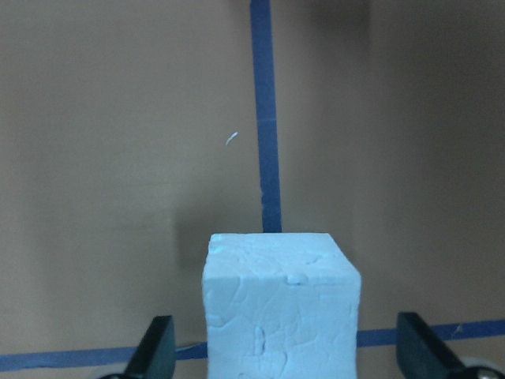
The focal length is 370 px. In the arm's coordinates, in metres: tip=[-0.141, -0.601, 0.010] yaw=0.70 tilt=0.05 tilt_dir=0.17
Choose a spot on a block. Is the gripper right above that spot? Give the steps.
Block: pixel (281, 291)
Where the gripper would land: (283, 322)
Offset right in the image ≈ -0.005 m
Offset up in the image ≈ 0.029 m
Image right, in the arm's axes = (cos(yaw), sin(yaw)) = (cos(0.70), sin(0.70)) = (0.765, 0.644)
Image up, in the arm's axes = (-sin(yaw), cos(yaw)) = (-0.644, 0.765)
Move = offset right * image right + offset up * image up = -0.005 * (0.765, 0.644) + 0.029 * (-0.644, 0.765) = (-0.023, 0.019) m
New position = tip + move = (-0.141, -0.601) + (-0.023, 0.019) = (-0.164, -0.582) m
Distance to move = sqrt((-0.023)^2 + 0.019^2) = 0.030 m
Lined up (within 0.02 m)? 0.030 >= 0.02, so no
